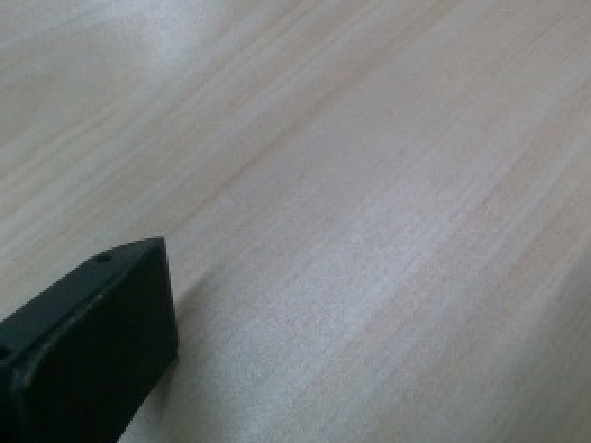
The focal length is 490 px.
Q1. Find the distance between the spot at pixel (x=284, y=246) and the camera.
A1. 12.8 cm

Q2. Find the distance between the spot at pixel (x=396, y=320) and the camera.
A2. 11.5 cm

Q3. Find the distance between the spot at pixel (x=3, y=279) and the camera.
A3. 13.5 cm

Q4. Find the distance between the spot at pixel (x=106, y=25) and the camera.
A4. 17.7 cm

